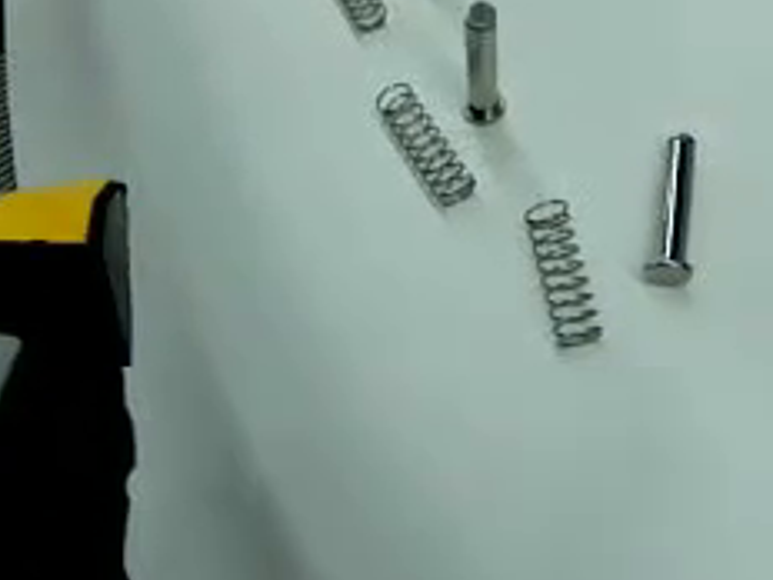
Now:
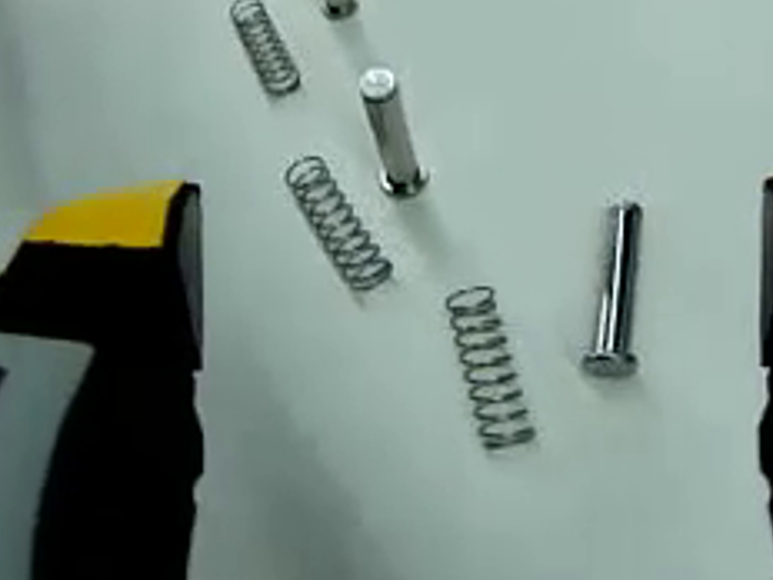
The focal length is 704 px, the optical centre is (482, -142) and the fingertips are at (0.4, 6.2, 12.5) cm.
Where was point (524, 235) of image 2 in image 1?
[591, 160]
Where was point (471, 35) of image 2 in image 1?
out of view
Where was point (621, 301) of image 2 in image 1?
[677, 218]
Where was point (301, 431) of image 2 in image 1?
[390, 331]
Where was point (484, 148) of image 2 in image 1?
[556, 83]
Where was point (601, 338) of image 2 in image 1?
[660, 248]
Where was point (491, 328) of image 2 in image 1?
[565, 238]
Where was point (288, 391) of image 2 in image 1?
[379, 294]
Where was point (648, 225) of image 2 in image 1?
[699, 155]
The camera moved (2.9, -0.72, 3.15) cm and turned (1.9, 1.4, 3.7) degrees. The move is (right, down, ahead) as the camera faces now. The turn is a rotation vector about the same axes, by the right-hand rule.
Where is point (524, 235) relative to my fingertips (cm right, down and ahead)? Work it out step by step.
Same point in image 1: (591, 160)
Lens distortion: too large to triangulate
Depth: about 21.1 cm
Right of the camera: about 1.4 cm
Down from the camera: about 12.6 cm
Offset = (right, down, depth) - fingertips = (1.4, 12.6, 21.1) - (0.4, 6.2, 12.5) = (1.0, 6.4, 8.6) cm
Between the fingers? no
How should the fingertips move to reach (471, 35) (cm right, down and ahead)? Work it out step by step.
Same point in image 1: out of view, so can't triangulate
Depth: about 29.2 cm
Right of the camera: about -0.5 cm
Down from the camera: about 7.5 cm
Offset = (right, down, depth) - fingertips = (-0.5, 7.5, 29.2) - (0.4, 6.2, 12.5) = (-0.9, 1.3, 16.7) cm
Between the fingers? no
